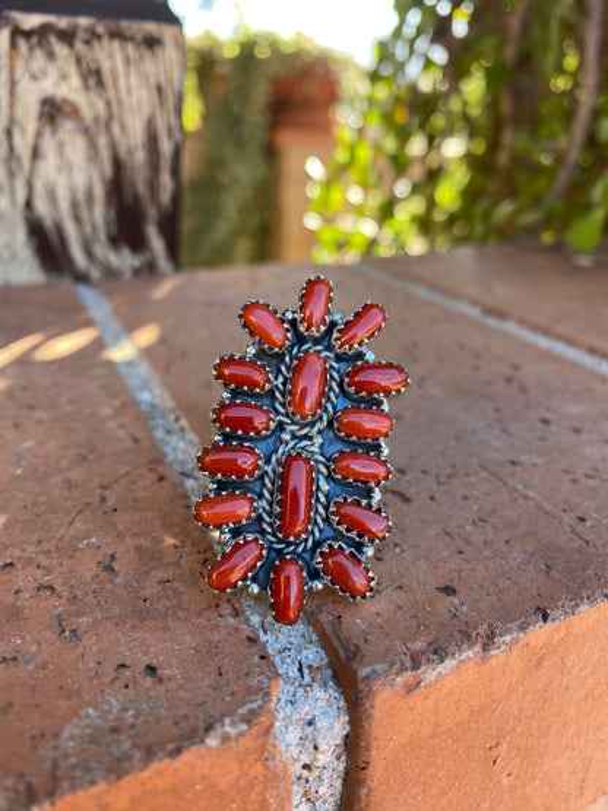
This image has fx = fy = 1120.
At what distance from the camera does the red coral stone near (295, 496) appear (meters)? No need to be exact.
Approx. 0.17 m
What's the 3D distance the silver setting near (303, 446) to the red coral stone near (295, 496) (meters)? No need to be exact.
Approx. 0.01 m
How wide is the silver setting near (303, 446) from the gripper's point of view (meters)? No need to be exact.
Approx. 0.03 m
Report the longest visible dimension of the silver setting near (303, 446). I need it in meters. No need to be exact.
Approx. 0.05 m
